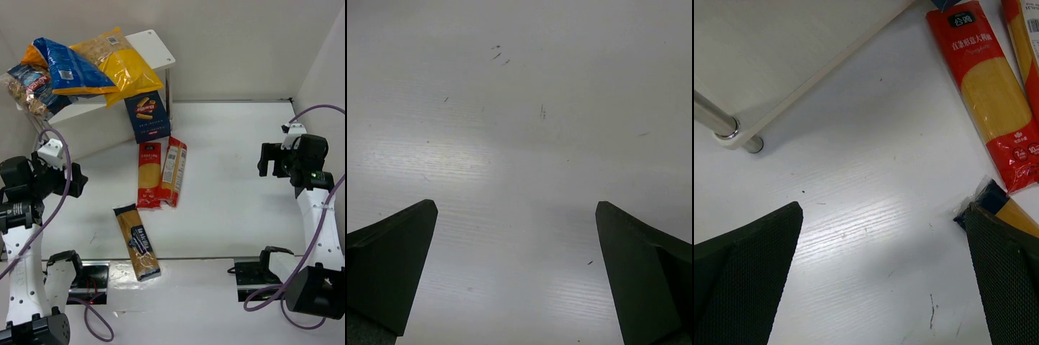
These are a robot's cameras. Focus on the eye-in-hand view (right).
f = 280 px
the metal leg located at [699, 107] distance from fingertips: 21.6cm
